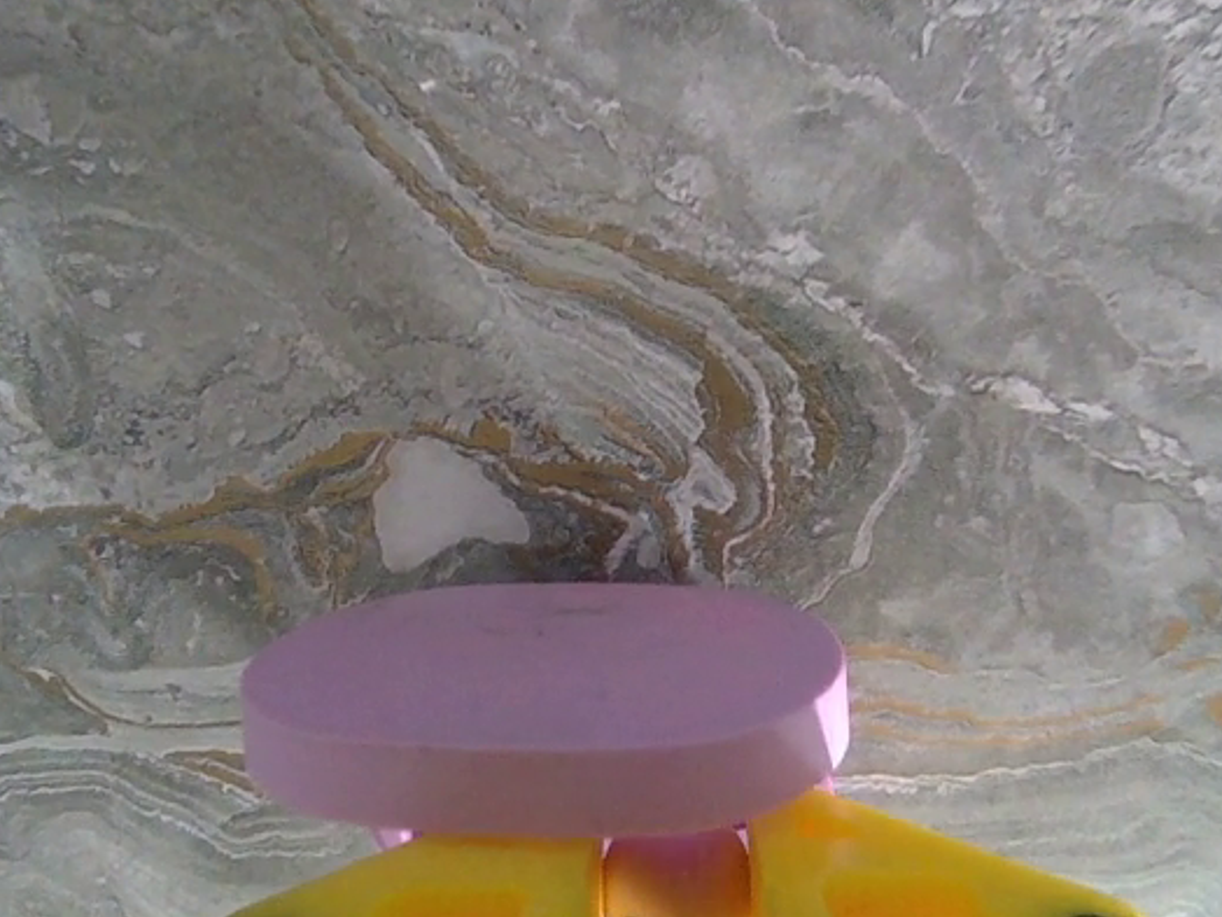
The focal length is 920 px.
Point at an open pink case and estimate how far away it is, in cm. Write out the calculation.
Position in the image: (539, 705)
Edges: (243, 710), (847, 710)
Size in pixels = 847 - 243 = 604 px
Physical size: about 5.4 cm
Depth = focal length * physical size / size in pixels = 920 * 5.4 / 604 = 8.2 cm
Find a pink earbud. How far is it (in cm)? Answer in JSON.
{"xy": [682, 915], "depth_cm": 9.2}
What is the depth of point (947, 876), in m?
0.069
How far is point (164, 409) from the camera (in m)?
0.126
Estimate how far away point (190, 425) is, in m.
0.127
